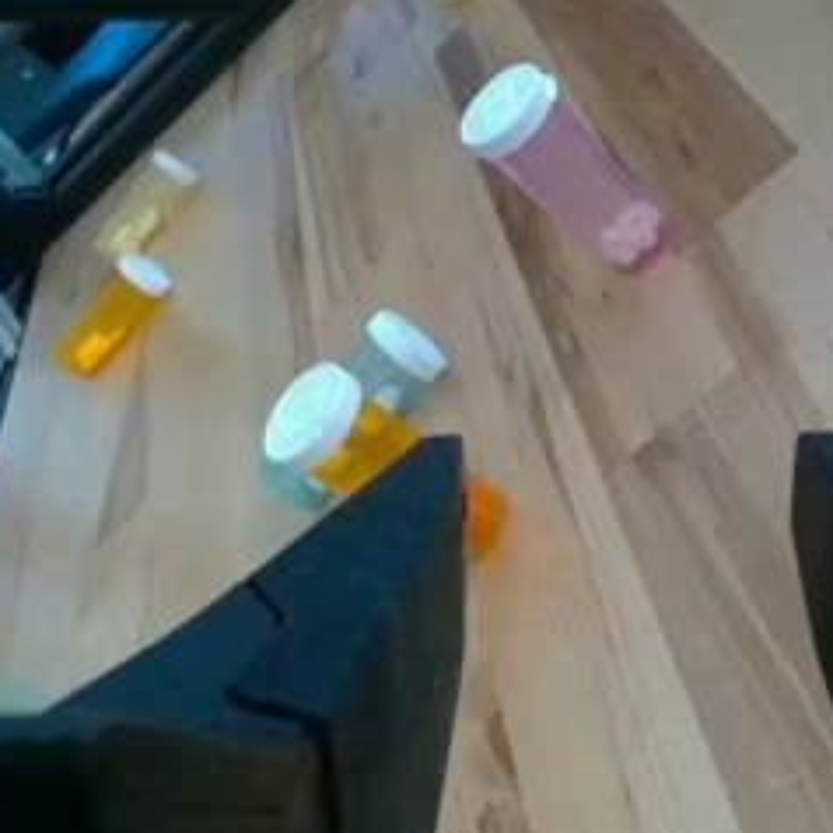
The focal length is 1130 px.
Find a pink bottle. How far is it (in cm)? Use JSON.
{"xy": [530, 131], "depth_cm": 28.4}
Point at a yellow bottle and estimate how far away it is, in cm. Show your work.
Pixel: (134, 295)
Opposite edges: (74, 373), (154, 263)
Size in pixels = √((154 - 74)² + (373 - 263)²) = 136 px
True size ≈ 6.8 cm
Depth = focal length × true size / size in pixels = 1130 × 6.8 / 136 = 56.5 cm
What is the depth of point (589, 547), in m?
0.268
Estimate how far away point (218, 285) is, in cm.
51.5
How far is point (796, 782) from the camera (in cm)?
20.2
